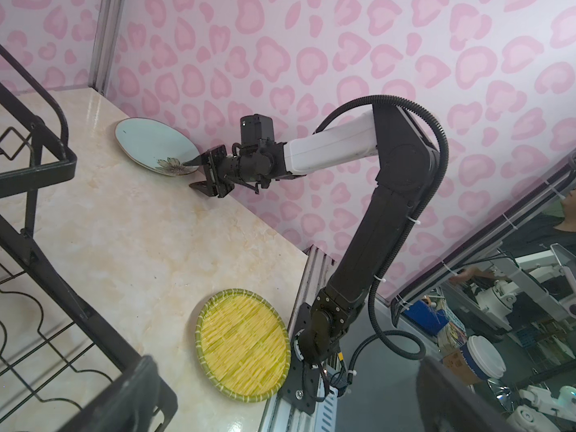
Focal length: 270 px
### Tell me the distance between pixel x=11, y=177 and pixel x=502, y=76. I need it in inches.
approximately 29.2 in

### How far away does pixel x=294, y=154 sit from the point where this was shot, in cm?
approximately 47.0 cm

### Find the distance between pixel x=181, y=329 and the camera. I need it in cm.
approximately 42.9 cm

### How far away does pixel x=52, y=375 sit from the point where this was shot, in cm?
approximately 30.5 cm

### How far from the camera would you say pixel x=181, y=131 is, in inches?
approximately 29.8 in

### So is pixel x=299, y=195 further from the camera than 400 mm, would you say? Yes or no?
yes

